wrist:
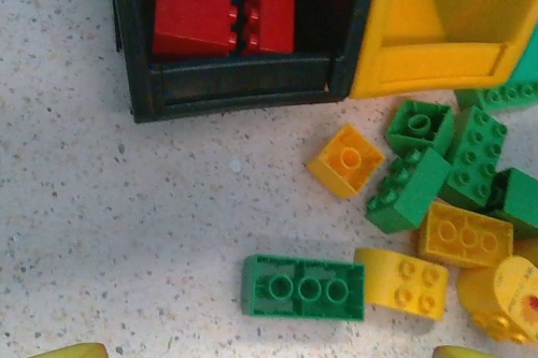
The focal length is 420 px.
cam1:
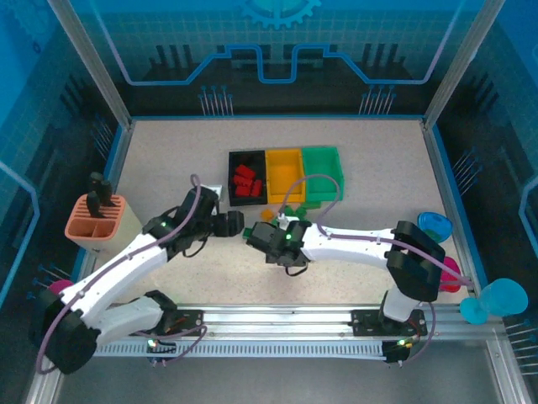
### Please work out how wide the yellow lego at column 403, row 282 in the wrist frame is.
32 millimetres

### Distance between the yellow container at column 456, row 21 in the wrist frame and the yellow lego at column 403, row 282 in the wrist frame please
191 millimetres

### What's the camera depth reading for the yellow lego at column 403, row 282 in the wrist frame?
241 millimetres

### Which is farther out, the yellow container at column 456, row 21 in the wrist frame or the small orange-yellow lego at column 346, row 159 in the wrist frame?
the yellow container

